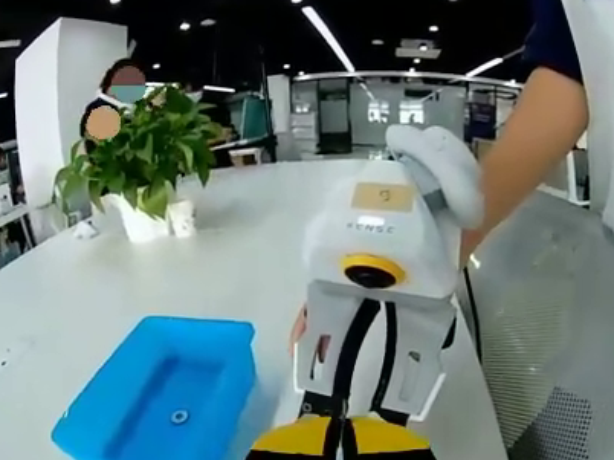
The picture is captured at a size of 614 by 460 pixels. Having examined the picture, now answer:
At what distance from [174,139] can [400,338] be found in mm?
603

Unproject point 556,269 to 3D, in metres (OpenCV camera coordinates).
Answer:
(0.235, 0.030, 0.237)

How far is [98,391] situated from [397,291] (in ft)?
0.796

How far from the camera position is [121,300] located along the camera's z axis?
42.8 cm

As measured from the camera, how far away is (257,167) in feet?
5.739

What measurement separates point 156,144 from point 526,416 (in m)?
0.696

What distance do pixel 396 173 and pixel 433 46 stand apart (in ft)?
18.678

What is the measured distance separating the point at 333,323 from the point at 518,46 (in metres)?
5.719

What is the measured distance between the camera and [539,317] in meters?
0.236

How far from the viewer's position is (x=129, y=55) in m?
3.137

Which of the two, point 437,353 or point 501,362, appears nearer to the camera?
point 437,353

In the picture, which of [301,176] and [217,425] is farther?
[301,176]

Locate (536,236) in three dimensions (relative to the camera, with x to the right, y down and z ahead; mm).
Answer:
(238, -1, 275)

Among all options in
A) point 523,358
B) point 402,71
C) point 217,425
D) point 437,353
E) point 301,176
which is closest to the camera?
point 437,353

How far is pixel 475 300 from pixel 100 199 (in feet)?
2.418

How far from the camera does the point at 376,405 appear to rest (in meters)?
0.145

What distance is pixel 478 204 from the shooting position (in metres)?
0.127

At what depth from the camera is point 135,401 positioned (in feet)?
0.762

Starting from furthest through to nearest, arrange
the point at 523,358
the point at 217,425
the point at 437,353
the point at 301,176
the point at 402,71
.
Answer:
1. the point at 402,71
2. the point at 301,176
3. the point at 523,358
4. the point at 217,425
5. the point at 437,353

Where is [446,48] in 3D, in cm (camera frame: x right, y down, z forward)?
(219.2, -311.4, 439.4)

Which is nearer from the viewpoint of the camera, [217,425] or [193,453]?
[193,453]

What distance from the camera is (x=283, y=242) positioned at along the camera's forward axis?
59.6 cm

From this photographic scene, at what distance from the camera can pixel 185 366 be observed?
285 mm
